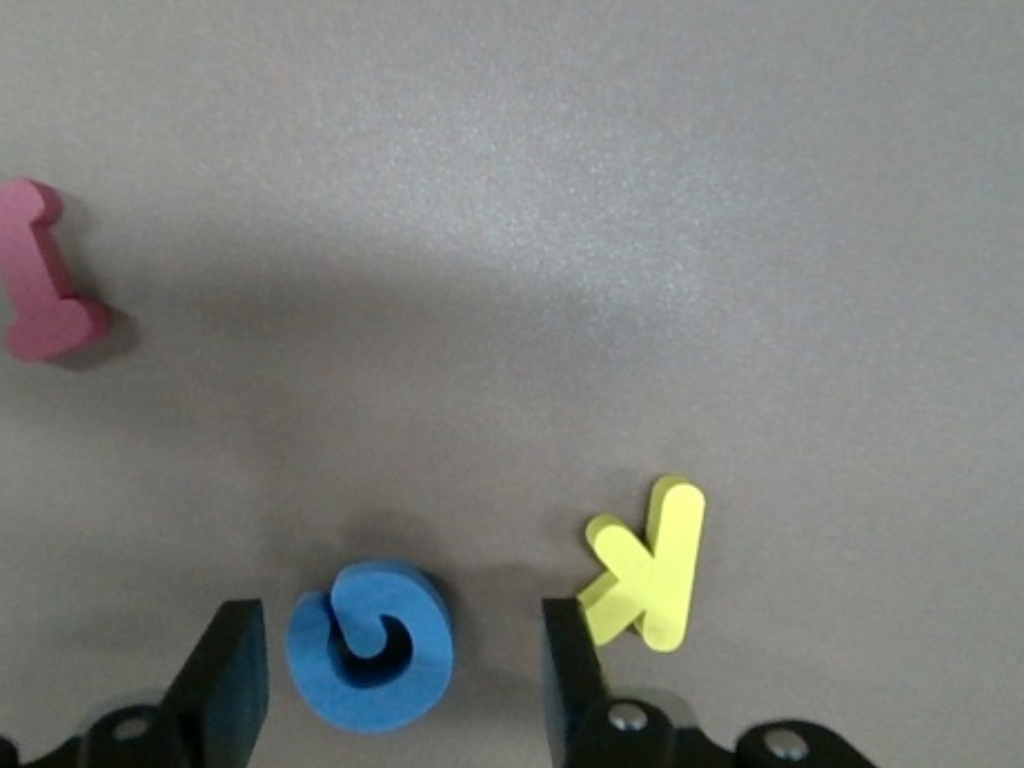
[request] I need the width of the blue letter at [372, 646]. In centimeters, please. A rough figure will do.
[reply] The blue letter at [372, 646] measures 3 cm across.
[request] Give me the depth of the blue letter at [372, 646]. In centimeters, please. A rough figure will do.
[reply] In this image, the depth of the blue letter at [372, 646] is roughly 16 cm.
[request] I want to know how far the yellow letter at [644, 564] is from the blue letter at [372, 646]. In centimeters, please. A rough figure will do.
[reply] The direct distance between the yellow letter at [644, 564] and the blue letter at [372, 646] works out to 5 cm.
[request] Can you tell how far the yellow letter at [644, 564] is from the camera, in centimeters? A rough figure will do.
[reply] The yellow letter at [644, 564] has a depth from the camera of 16 cm.
